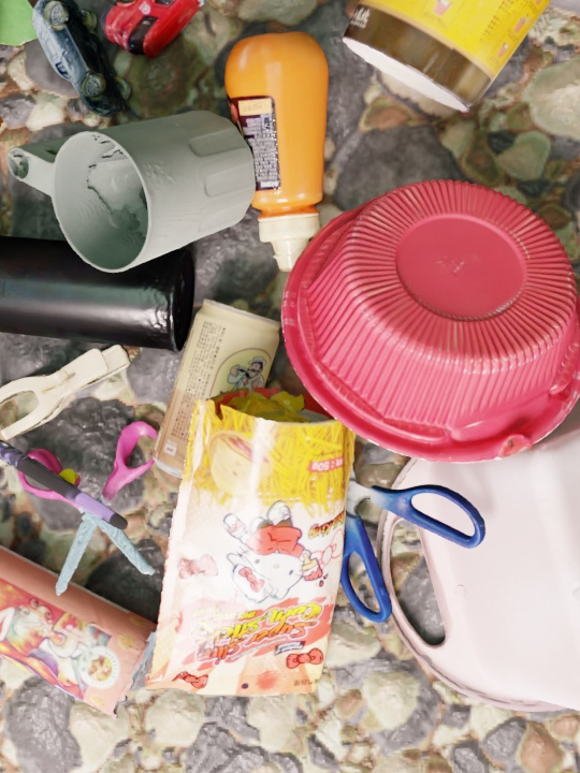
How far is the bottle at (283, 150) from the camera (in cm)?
64.3
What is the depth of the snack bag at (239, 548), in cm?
62.8
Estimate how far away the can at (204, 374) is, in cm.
65.6
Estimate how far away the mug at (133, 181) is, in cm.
62.3
